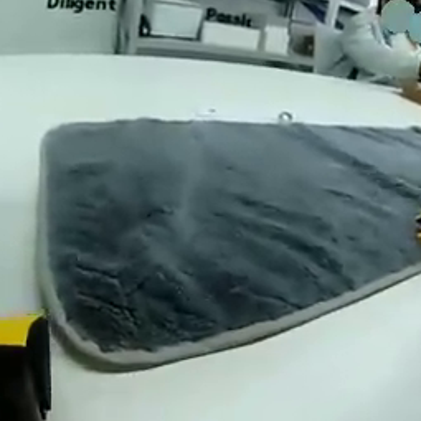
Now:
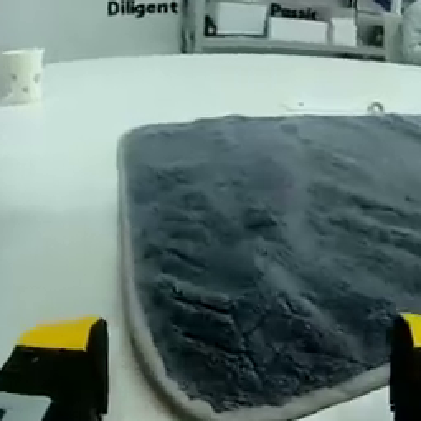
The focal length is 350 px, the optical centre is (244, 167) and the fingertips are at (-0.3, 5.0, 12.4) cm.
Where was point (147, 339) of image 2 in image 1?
[53, 296]
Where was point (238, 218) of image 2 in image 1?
[135, 207]
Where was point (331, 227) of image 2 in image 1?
[213, 218]
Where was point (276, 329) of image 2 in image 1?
[153, 292]
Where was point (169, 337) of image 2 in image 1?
[70, 294]
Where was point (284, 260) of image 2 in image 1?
[167, 240]
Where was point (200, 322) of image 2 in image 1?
[94, 284]
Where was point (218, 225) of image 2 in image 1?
[118, 211]
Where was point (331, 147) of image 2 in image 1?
[227, 151]
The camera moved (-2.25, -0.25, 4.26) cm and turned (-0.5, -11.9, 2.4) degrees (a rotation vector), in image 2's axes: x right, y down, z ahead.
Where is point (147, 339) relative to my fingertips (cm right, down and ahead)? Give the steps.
Match in image 1: (53, 296)
Lens distortion: too large to triangulate
Depth by eye: about 13.0 cm
Right of the camera: about -4.1 cm
Down from the camera: about 7.2 cm
From the fingertips = (right, down, depth) - fingertips = (-4.1, 7.2, 13.0) - (-0.3, 5.0, 12.4) = (-3.8, 2.2, 0.6) cm
Between the fingers? no
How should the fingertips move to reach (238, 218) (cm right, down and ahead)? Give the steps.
Match in image 1: (135, 207)
Lens distortion: too large to triangulate
Depth by eye: about 21.8 cm
Right of the camera = (x - centre x) * depth / focal length = (238 - 244) * 21.8 / 350 = -0.4 cm
Down from the camera = (y - centre y) * depth / focal length = (218 - 167) * 21.8 / 350 = 3.2 cm
From the fingertips = (right, down, depth) - fingertips = (-0.4, 3.2, 21.8) - (-0.3, 5.0, 12.4) = (-0.1, -1.8, 9.4) cm
Between the fingers? no
